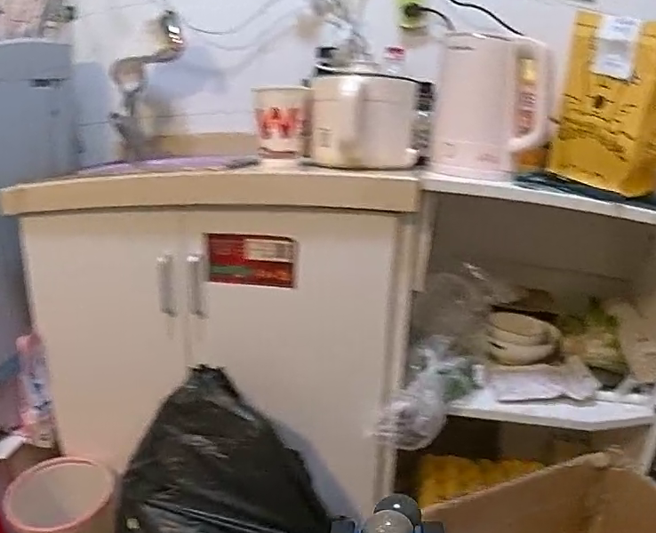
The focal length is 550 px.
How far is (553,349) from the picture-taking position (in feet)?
3.28

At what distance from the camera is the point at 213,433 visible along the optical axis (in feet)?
2.66

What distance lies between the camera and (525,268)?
45.59 inches

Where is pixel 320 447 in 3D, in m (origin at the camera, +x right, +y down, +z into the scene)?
(-0.015, 0.308, 0.906)

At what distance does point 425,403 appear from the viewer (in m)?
0.78

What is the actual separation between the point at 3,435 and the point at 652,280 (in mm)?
1403

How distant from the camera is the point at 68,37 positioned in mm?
1255

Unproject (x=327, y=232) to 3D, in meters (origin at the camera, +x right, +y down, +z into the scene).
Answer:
(-0.001, -0.051, 0.811)

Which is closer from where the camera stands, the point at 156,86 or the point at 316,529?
the point at 316,529

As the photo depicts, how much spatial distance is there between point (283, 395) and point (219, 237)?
0.28 meters

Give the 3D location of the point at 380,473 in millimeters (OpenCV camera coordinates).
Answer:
(88, 355, 896)

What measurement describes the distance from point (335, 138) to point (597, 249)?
66.7cm

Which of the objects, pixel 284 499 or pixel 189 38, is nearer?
pixel 284 499

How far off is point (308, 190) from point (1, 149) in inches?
26.53

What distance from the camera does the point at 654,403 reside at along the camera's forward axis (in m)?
0.84

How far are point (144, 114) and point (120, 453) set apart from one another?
31.11 inches

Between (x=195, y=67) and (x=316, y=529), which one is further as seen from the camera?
(x=195, y=67)

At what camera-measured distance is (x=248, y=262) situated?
0.85m

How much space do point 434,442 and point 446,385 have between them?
43.5 cm

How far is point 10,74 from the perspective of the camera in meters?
0.95

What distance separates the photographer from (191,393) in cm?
83.7
